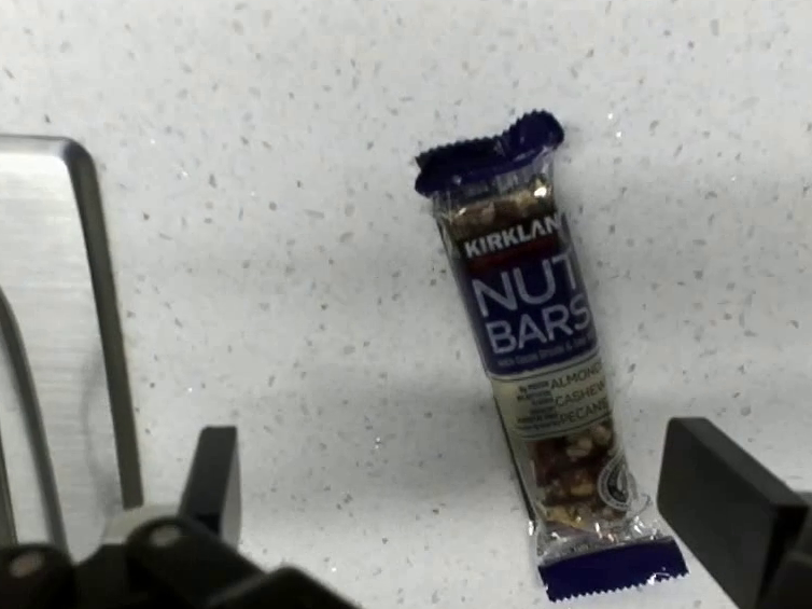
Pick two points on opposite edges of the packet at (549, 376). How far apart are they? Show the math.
Real size: about 15.7 cm
Edges: (483, 138), (610, 590)
Apparent size = sqrt((610 - 483)^2 + (590 - 138)^2) = 470 px
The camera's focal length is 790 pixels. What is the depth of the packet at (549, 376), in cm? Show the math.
Depth = focal length * real size / apparent size = 790 * 15.7 / 470 = 26.4 cm
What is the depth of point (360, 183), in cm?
23.9
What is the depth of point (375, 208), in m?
0.24
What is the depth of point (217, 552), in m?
0.11
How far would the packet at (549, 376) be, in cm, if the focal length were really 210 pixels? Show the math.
Depth = focal length * real size / apparent size = 210 * 15.7 / 470 = 7.0 cm
